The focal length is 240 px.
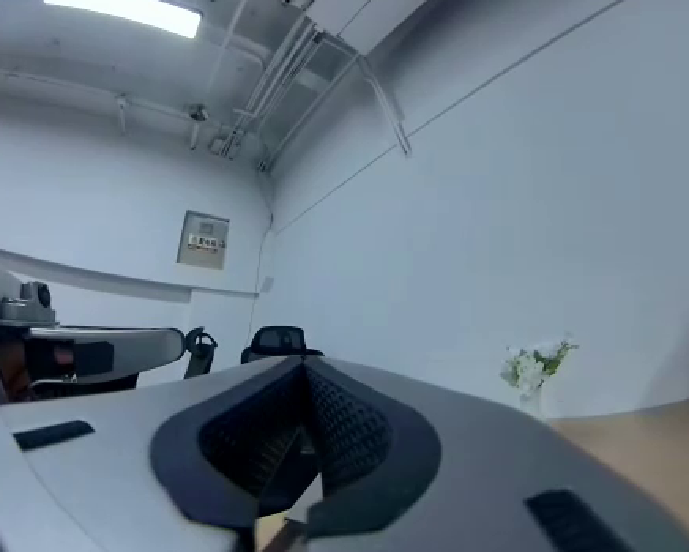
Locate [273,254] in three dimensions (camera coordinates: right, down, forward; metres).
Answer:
(-0.751, -0.220, 2.430)

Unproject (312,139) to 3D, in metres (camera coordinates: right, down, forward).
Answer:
(-0.279, -1.322, 2.055)

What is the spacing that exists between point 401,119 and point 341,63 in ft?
3.63

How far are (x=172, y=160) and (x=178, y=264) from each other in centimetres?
116.4

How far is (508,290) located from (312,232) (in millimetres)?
1442

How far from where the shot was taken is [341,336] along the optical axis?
1.51m

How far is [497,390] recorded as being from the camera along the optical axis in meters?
0.82

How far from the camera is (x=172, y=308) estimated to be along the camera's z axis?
6.126ft

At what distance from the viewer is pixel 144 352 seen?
113 millimetres

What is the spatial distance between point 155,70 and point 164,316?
7.765ft

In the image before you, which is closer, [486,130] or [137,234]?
[486,130]

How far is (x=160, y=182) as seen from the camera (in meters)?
1.82

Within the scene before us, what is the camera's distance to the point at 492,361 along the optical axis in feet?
2.80

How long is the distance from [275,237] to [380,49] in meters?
2.05

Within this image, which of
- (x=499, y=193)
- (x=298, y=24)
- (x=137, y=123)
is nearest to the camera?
(x=499, y=193)

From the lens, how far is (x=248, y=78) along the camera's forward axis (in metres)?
1.69

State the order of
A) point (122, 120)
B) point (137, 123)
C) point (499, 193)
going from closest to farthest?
1. point (499, 193)
2. point (122, 120)
3. point (137, 123)

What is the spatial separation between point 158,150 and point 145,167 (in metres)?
0.27

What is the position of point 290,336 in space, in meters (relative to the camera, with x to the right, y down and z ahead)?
(-0.322, 0.379, 1.427)

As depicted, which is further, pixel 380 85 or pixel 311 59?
pixel 311 59

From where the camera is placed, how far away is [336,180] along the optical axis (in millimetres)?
1724

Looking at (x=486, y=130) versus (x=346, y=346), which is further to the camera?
(x=346, y=346)

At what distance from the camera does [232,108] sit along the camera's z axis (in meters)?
1.97
